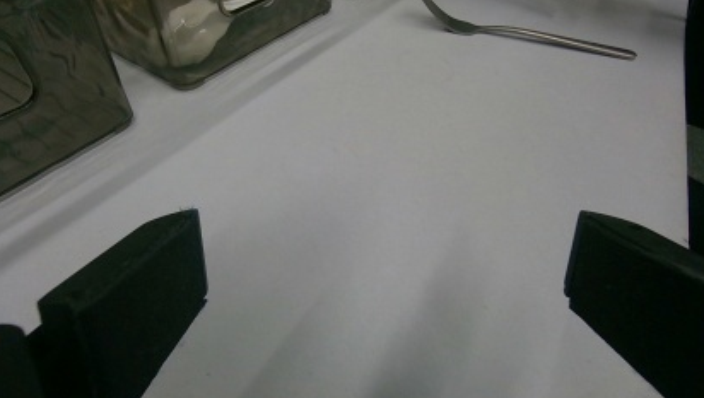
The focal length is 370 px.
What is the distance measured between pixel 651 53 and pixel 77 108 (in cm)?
40.8

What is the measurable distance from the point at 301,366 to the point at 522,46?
0.938 feet

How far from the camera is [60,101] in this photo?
0.497 feet

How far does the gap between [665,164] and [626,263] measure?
20.2 cm

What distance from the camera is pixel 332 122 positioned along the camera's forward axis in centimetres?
20.6

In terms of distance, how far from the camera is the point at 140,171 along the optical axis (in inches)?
6.67

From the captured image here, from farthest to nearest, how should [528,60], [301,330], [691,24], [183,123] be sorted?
[691,24] > [528,60] > [183,123] > [301,330]

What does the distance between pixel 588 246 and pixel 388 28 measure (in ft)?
0.836

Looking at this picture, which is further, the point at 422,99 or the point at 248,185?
the point at 422,99

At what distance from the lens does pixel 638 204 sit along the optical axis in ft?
0.628

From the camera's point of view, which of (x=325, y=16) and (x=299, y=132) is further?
(x=325, y=16)

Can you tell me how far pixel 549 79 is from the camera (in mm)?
264

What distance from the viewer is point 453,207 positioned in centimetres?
17.7

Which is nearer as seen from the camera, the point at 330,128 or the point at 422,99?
the point at 330,128

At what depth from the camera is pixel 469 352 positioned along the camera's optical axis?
133 mm

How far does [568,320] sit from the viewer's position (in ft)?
0.475

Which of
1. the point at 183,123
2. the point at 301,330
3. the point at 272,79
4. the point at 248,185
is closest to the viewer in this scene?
the point at 301,330

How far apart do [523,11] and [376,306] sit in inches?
12.74

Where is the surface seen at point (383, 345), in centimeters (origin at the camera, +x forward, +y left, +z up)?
(13.1, -1.1, -5.2)

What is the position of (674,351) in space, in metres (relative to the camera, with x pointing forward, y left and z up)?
(0.061, -0.053, -0.025)

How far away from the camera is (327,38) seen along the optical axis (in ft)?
0.869

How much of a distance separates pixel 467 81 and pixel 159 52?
0.187 meters

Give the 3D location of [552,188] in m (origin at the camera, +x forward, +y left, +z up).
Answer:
(0.192, -0.104, 0.005)
